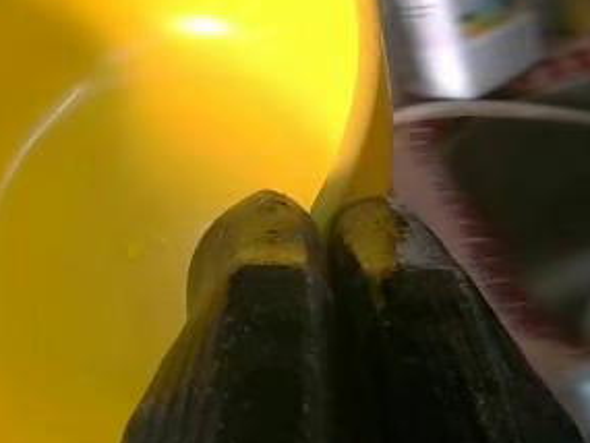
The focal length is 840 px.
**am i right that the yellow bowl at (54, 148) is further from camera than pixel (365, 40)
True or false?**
true

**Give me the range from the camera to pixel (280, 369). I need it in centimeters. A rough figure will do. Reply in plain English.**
Pixel (280, 369) is at a depth of 6 centimeters.

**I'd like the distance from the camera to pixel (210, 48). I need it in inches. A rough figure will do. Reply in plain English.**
The z-distance from the camera to pixel (210, 48) is 7 inches.

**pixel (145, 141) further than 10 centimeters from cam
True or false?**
true

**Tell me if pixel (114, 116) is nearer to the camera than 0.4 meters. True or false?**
true

